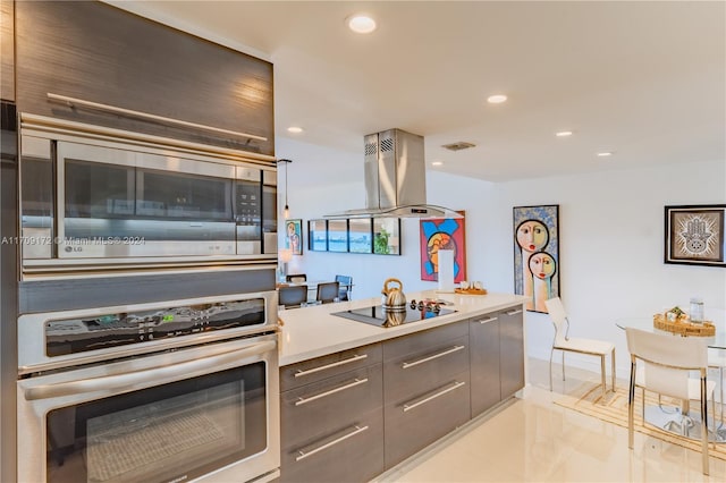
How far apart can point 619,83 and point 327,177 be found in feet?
14.7

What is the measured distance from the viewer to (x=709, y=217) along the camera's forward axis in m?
3.74

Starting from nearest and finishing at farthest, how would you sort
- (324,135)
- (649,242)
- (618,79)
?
(618,79) < (324,135) < (649,242)

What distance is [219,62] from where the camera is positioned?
1507 millimetres

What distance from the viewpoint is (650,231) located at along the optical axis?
13.5ft

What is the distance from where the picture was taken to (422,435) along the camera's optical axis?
8.27 ft

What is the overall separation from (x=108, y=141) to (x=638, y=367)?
3983 millimetres

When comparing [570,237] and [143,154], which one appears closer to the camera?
[143,154]

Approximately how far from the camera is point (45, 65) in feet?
3.69

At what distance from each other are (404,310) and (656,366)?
1.76 meters

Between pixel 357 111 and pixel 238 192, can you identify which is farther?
pixel 357 111

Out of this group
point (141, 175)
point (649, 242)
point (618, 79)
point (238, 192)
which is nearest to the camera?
point (141, 175)

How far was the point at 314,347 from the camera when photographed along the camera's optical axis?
1.94m

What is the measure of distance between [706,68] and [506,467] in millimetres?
2447

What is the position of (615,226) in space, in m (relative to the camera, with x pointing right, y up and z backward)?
(2.81, 0.17, -4.33)

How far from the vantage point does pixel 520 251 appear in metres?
4.98

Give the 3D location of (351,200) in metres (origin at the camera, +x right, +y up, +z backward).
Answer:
(-0.21, 0.72, -6.81)

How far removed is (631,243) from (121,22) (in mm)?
4801

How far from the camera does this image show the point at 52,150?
111 cm

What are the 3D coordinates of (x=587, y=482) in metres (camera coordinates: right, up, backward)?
(1.36, -1.47, -2.37)

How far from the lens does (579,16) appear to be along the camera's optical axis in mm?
1349

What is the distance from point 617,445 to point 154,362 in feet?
10.2

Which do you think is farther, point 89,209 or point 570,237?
point 570,237
